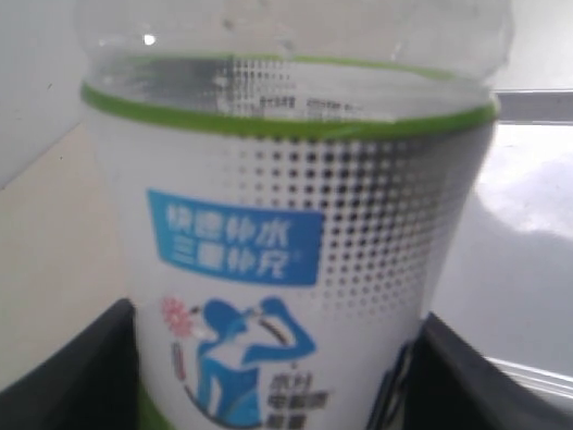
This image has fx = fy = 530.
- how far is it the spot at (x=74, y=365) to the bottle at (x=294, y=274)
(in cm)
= 4.2
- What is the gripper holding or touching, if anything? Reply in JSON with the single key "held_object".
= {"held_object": "bottle"}
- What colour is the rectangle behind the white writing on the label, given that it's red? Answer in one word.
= Blue
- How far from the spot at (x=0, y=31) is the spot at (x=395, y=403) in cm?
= 43.9
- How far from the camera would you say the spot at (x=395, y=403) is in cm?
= 9.9
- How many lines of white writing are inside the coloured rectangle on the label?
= Two lines
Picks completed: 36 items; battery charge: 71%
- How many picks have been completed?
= 36 items have been picked so far.
